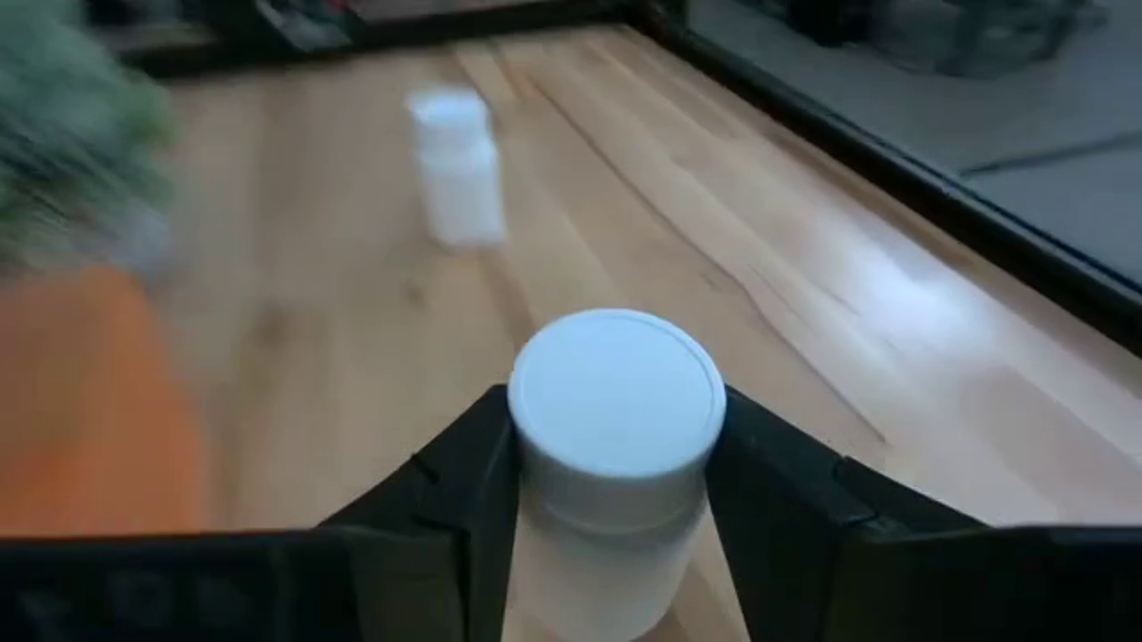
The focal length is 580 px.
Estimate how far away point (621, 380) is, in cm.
9.5
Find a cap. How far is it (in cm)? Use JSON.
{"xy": [616, 389], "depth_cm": 9.4}
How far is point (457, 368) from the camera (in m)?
0.247
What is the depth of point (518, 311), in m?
0.273
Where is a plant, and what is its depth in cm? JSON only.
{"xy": [84, 122], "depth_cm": 21.6}
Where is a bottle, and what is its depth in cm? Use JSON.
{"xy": [457, 157], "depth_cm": 28.1}
